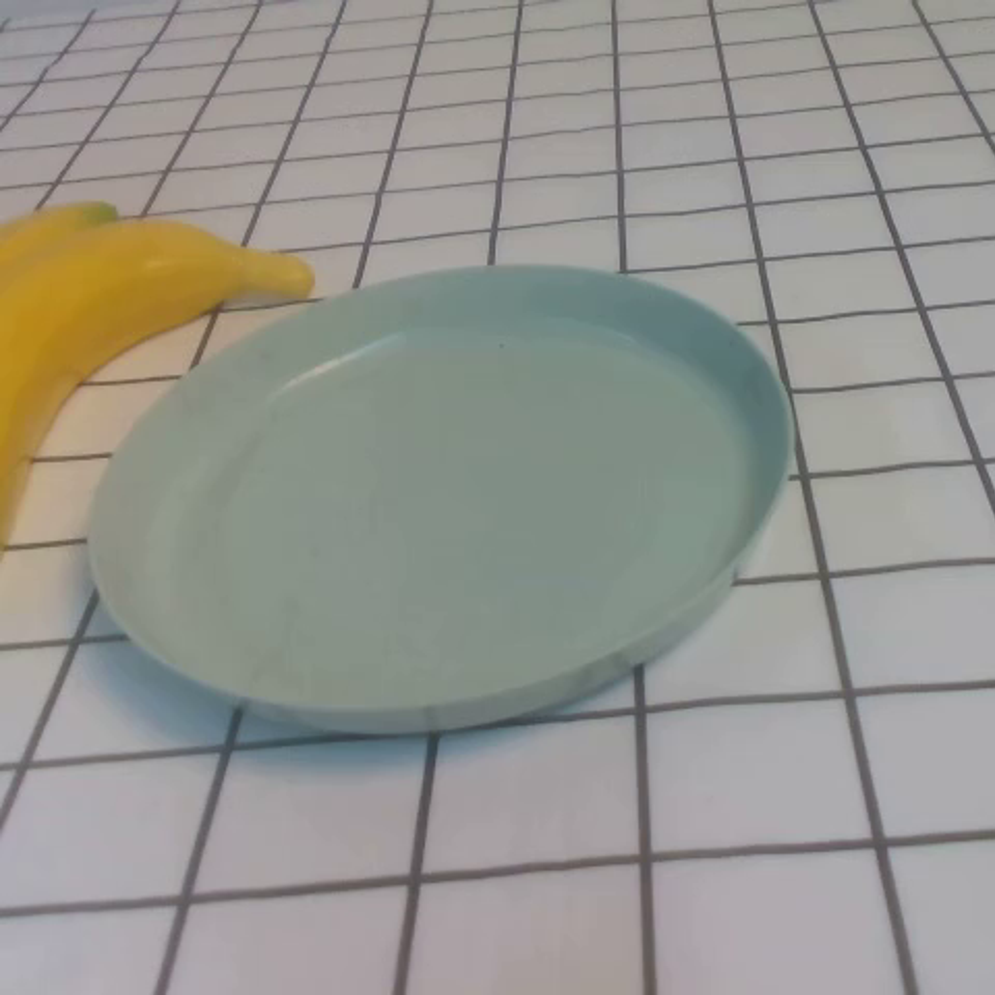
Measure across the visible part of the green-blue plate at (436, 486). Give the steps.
Actual size ≈ 18.7 cm
Edge pixels: (93, 571), (792, 431)
Apparent size = √((792 - 93)² + (571 - 431)²) = 713 px
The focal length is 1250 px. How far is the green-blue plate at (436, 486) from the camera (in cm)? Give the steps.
Distance = focal length · actual size / apparent size = 1250 · 18.7 / 713 = 32.8 cm
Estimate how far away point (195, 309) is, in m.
0.441
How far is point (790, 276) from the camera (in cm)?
43.5
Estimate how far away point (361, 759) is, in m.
0.295
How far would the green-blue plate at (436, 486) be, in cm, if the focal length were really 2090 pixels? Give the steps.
Distance = focal length · actual size / apparent size = 2090 · 18.7 / 713 = 54.8 cm
